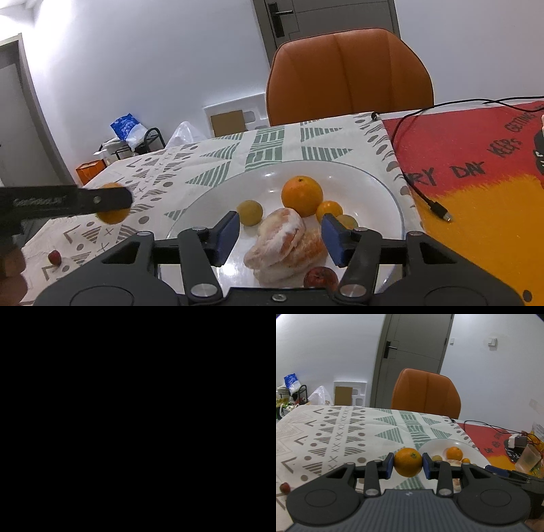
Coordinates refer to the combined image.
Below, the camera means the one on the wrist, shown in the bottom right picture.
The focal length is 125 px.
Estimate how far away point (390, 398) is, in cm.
168.8
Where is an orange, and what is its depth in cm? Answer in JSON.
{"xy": [408, 462], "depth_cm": 12.7}
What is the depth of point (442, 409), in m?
0.82
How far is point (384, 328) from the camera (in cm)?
116.6
